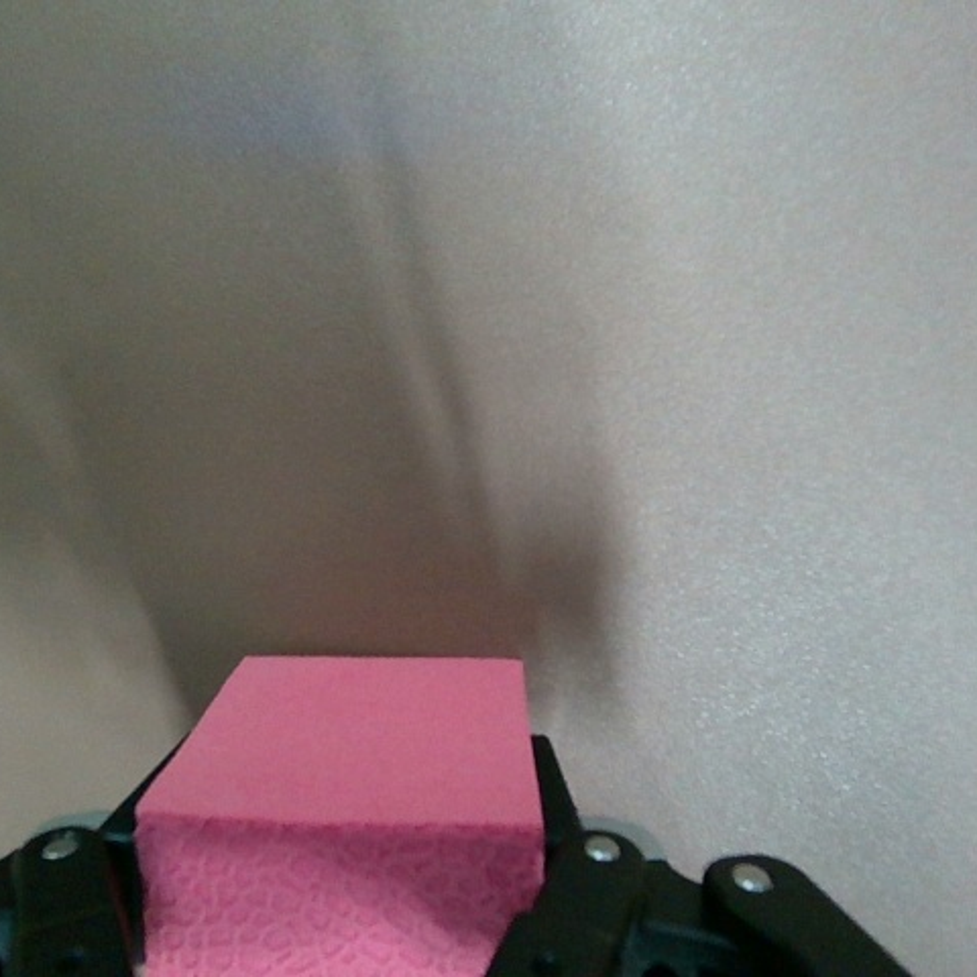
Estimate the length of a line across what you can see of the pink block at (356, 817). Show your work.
True size ≈ 5.8 cm
Edges: (139, 817), (540, 817)
Size in the image = 540 − 139 = 401 px
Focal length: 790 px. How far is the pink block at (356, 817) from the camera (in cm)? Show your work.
Depth = focal length × true size ÷ size in the image = 790 × 5.8 ÷ 401 = 11.4 cm
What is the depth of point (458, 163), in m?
0.150
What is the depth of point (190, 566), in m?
0.174
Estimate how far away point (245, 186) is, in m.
0.157
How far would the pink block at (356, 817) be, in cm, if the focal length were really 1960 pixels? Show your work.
Depth = focal length × true size ÷ size in the image = 1960 × 5.8 ÷ 401 = 28.3 cm
